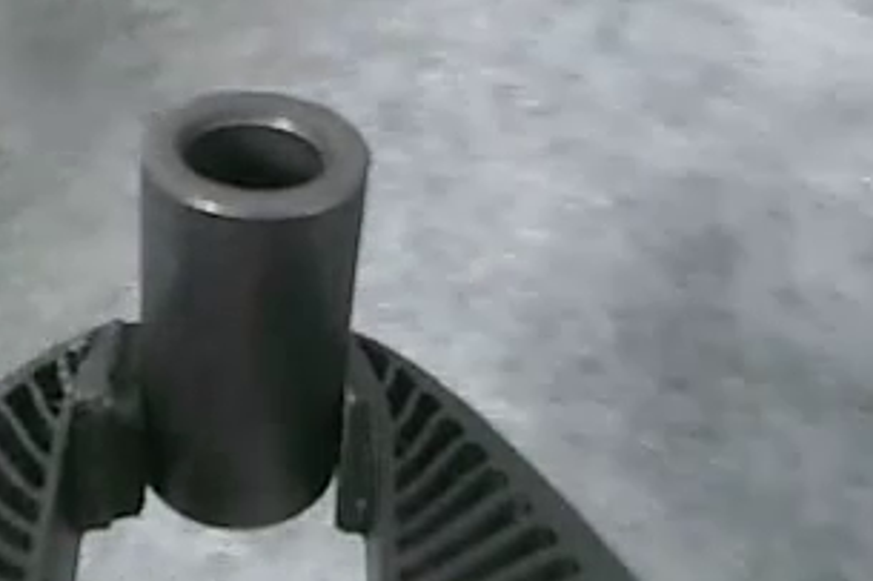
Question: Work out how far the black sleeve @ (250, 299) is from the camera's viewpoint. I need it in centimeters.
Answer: 11.1 cm.

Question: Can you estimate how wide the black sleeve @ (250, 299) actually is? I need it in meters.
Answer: 0.019 m.

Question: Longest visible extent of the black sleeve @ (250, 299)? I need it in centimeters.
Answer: 4.2 cm.

